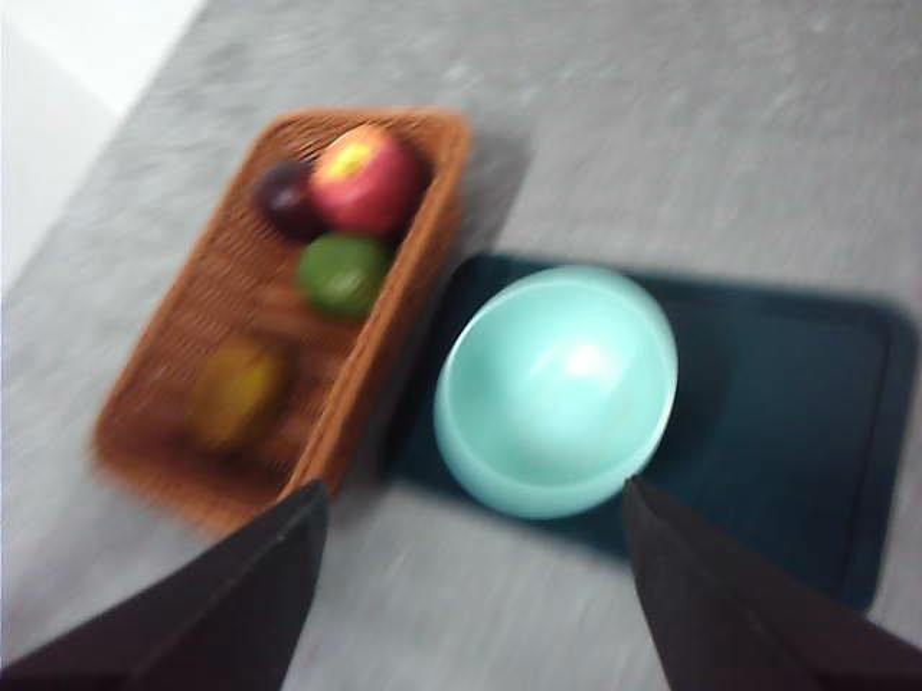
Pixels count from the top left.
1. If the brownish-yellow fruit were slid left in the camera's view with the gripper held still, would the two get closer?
No
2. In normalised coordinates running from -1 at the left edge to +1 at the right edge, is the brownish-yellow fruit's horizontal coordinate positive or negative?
Negative
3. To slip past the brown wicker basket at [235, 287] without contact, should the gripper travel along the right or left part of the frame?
Right
